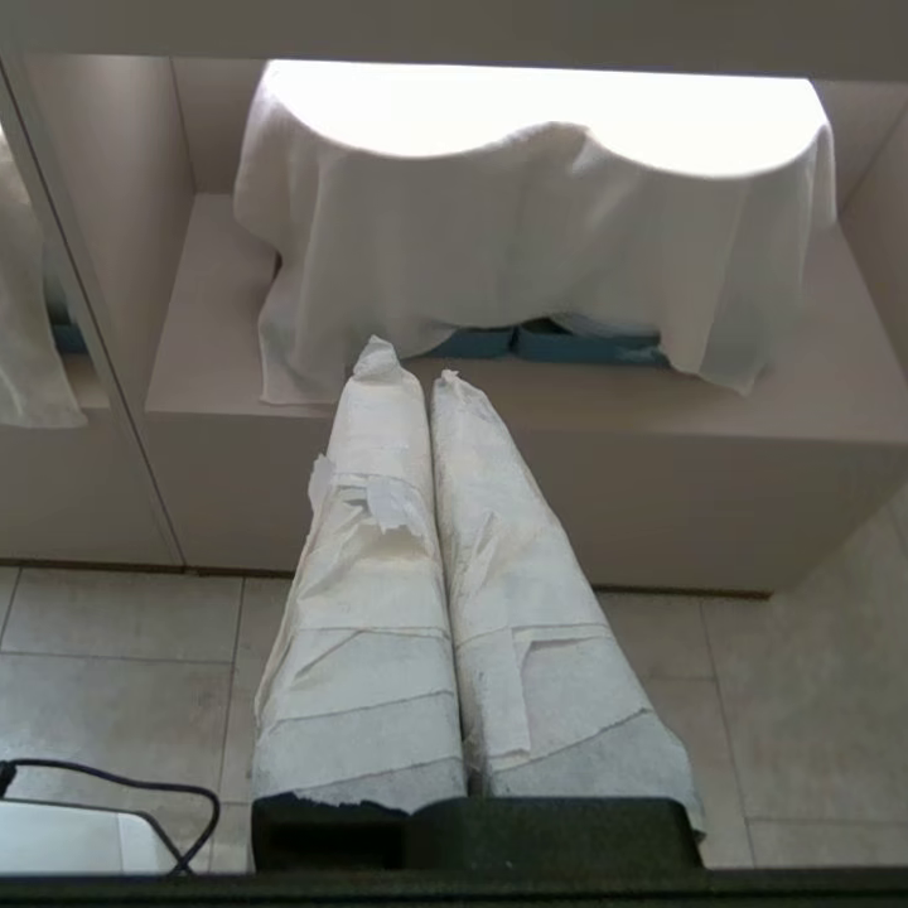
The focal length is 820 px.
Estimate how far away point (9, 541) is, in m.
1.106
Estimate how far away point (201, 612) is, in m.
1.153
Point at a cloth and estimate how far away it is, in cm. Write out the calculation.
Location: (477, 197)
Edge pixels: (252, 232), (811, 232)
Size in the image = 811 - 252 = 559 px
Real size ~ 53.6 cm
Depth = focal length * real size / size in the image = 820 * 53.6 / 559 = 78.6 cm
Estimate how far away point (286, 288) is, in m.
0.841
